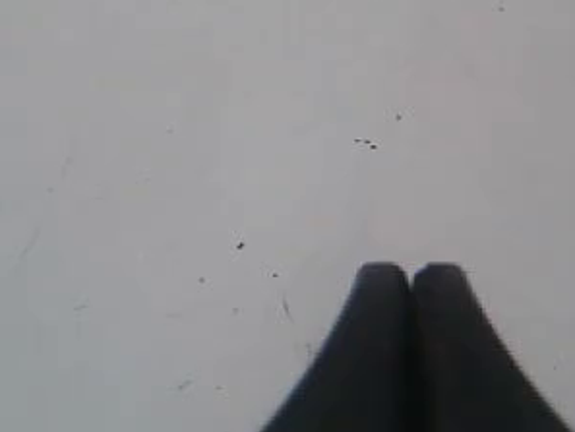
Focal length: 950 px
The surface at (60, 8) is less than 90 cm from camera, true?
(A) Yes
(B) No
(A) Yes
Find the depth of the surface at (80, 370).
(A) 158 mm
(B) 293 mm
(B) 293 mm
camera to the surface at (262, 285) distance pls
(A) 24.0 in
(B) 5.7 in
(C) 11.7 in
(C) 11.7 in
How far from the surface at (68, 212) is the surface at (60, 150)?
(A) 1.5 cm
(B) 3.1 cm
(B) 3.1 cm
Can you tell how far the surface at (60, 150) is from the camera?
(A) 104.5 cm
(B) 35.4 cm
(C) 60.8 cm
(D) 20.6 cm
(B) 35.4 cm
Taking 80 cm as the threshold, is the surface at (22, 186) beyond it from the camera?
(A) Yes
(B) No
(B) No
